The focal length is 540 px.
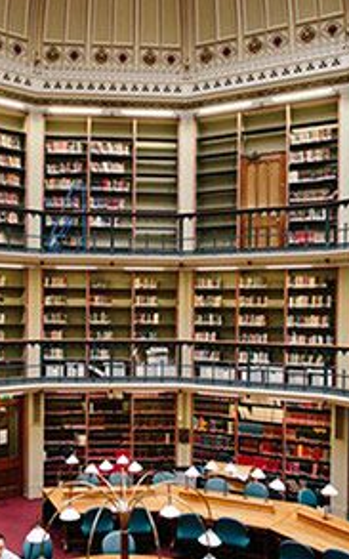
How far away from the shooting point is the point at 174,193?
1052cm

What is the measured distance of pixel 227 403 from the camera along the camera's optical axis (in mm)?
9563

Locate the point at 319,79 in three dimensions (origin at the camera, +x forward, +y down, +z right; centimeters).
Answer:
(964, -331, 238)

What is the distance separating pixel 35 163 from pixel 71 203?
966 millimetres

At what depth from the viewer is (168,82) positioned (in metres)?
10.4

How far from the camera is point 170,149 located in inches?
415

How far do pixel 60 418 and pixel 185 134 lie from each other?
5.77 m

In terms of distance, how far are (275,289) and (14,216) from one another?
4890 millimetres

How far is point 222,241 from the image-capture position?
1017 centimetres

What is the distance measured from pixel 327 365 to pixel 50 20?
312 inches

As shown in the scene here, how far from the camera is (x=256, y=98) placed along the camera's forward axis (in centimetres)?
1005

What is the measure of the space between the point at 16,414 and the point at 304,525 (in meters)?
5.30

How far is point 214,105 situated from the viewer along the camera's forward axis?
10.3 meters

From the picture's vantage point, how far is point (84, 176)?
399 inches

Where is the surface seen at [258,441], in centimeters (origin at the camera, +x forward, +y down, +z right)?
(935, 283, 143)

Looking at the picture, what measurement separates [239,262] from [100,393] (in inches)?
135

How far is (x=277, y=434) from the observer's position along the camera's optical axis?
9.23m

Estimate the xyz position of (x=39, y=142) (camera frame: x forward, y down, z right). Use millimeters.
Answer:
(9912, -2493, -2500)
